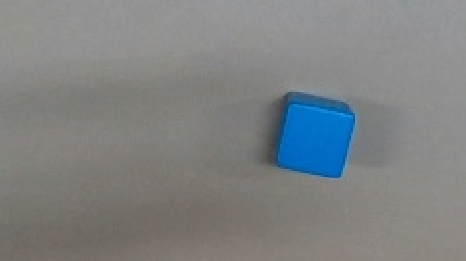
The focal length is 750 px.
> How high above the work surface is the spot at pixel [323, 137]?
0.048m.
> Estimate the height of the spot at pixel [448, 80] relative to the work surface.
0.000m.
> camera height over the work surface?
0.575m.
